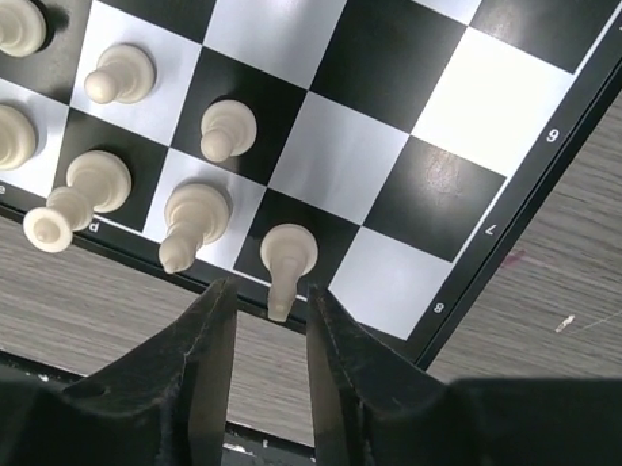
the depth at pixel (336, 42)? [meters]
0.142 m

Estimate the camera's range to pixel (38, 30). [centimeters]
13.9 cm

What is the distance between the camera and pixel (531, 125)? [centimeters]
15.0 cm

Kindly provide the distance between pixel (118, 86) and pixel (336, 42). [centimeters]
5.8 cm

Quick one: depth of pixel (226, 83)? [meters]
0.148 m

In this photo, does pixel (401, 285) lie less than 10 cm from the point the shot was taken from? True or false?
False

